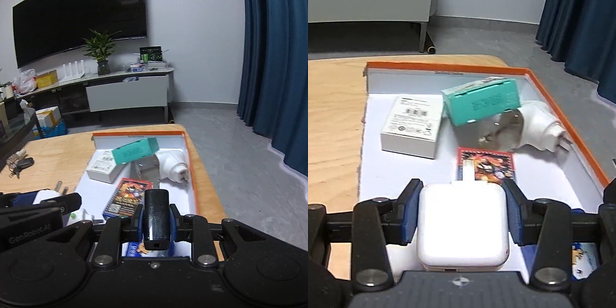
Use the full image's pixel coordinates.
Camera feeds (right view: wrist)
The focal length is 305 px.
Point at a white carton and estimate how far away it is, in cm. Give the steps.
Location: (413, 126)
Edges: (386, 118), (439, 127)
Size in the image = sqrt((439 - 386)**2 + (127 - 118)**2) = 54 px
Real size ~ 5.8 cm
Distance = focal length * real size / size in the image = 305 * 5.8 / 54 = 32.8 cm
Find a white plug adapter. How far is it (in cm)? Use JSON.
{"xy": [539, 130], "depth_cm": 32.2}
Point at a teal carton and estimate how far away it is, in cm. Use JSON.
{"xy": [483, 101], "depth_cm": 29.5}
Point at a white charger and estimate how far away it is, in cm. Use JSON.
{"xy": [463, 230], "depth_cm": 11.6}
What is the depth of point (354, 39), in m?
1.43
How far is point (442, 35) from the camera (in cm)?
164.8
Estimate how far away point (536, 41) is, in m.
1.81
